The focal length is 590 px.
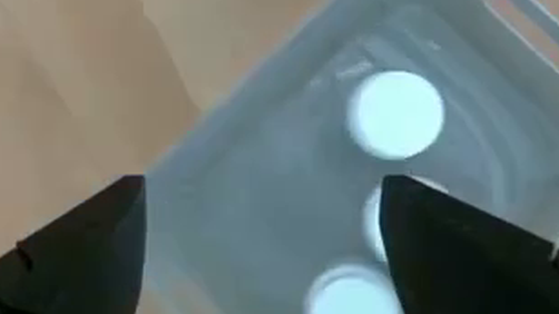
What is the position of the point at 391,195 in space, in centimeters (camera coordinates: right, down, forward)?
(1.9, 0.6, 10.5)

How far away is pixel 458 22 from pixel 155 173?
0.18m

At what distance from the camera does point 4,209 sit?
13.67 inches

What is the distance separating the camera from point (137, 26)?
33.8 centimetres

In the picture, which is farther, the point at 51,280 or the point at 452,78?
the point at 452,78

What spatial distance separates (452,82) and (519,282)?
10.16 inches

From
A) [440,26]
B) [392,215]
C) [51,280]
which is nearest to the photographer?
[51,280]

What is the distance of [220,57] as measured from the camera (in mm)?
332

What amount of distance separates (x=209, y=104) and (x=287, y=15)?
67mm

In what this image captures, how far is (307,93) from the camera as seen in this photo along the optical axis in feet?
1.07

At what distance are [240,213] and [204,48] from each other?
0.316ft

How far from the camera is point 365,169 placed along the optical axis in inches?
12.65

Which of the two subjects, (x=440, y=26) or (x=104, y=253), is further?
(x=440, y=26)

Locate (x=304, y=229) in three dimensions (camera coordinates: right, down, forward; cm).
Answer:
(1.2, 3.8, 32.4)

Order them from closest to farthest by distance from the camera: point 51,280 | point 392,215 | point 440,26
point 51,280 → point 392,215 → point 440,26

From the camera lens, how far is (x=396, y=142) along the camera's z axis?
247mm

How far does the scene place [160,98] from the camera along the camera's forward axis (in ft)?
1.10

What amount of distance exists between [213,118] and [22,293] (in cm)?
26.7

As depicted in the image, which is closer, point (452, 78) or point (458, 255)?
point (458, 255)

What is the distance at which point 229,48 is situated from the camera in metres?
0.33

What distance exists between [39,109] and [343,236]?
7.70 inches

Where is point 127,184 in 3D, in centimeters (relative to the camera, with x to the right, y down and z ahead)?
(-2.6, 0.5, 9.8)

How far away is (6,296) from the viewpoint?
0.06 m
